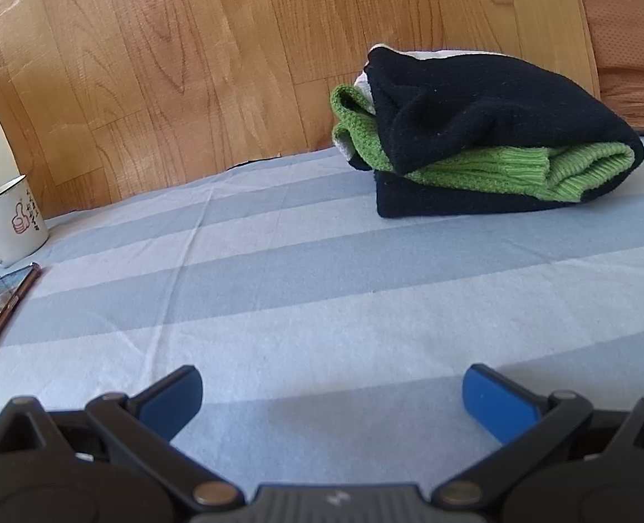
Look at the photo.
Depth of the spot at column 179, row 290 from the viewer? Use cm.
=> 27.8
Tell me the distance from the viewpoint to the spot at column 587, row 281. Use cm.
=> 19.2
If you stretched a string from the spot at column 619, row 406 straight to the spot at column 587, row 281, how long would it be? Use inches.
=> 3.2
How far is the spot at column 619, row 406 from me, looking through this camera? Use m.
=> 0.129
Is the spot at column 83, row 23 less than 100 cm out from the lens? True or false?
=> True
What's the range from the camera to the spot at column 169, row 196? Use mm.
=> 464
